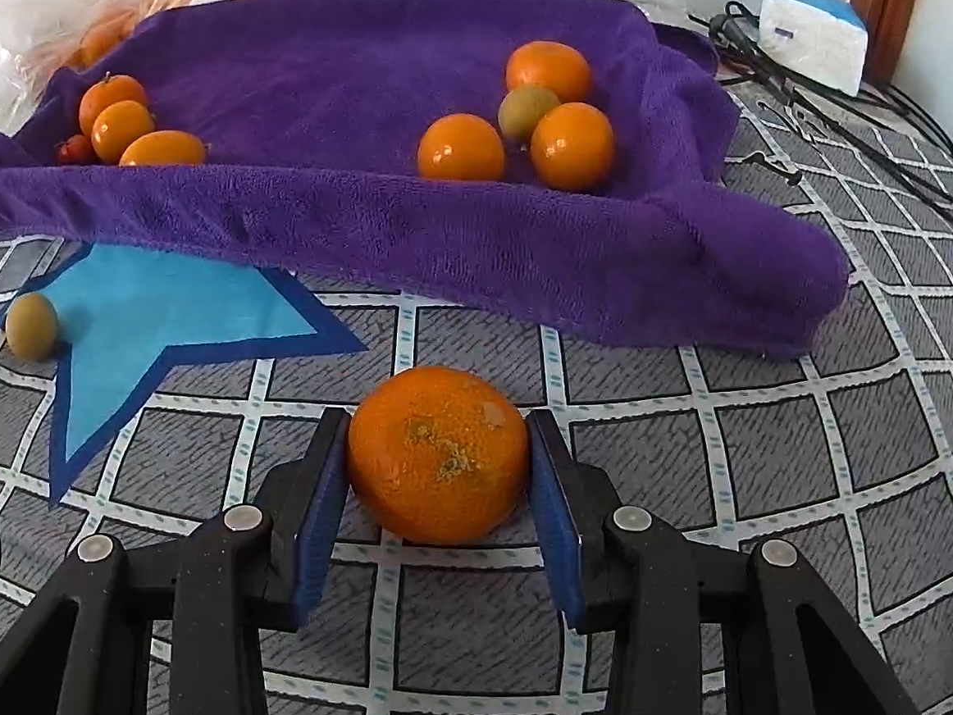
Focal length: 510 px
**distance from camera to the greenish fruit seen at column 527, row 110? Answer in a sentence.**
The greenish fruit seen at column 527, row 110 is at a depth of 18.9 centimetres.

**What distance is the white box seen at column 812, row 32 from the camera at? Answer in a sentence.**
The white box seen at column 812, row 32 appears at a camera distance of 25.3 centimetres.

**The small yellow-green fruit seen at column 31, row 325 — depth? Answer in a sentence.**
The small yellow-green fruit seen at column 31, row 325 sits 13.9 centimetres from the camera.

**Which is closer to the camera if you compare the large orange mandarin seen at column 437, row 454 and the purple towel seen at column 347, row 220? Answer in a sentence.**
Comparing how far the large orange mandarin seen at column 437, row 454 and the purple towel seen at column 347, row 220 are from the camera, the nearer is the large orange mandarin.

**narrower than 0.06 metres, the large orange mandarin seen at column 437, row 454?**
Yes.

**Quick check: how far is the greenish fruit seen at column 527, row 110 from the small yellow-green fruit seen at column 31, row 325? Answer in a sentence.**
The greenish fruit seen at column 527, row 110 and the small yellow-green fruit seen at column 31, row 325 are 20.7 centimetres apart.

